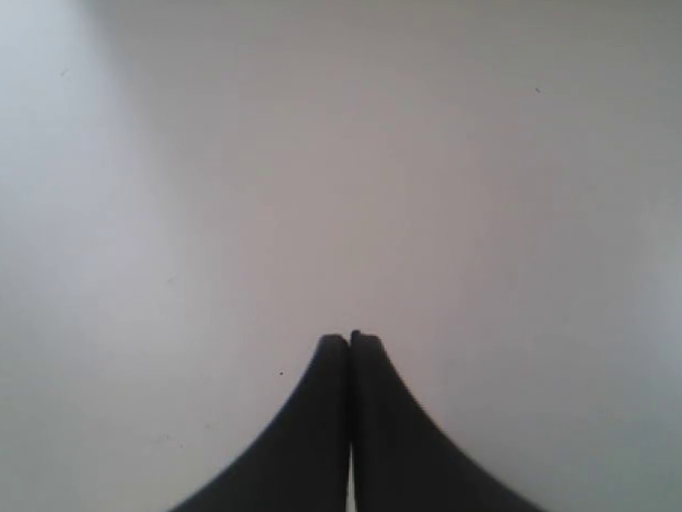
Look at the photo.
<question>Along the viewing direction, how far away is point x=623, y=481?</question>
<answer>21.0cm</answer>
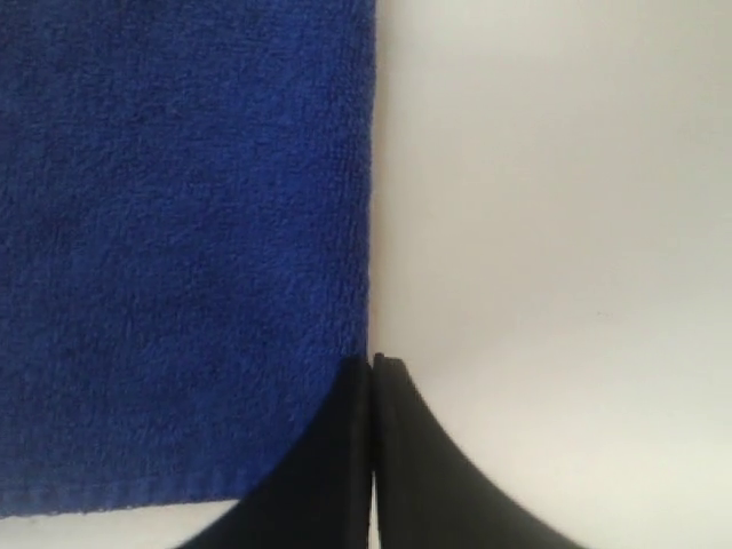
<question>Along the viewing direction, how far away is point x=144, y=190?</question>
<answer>12.3cm</answer>
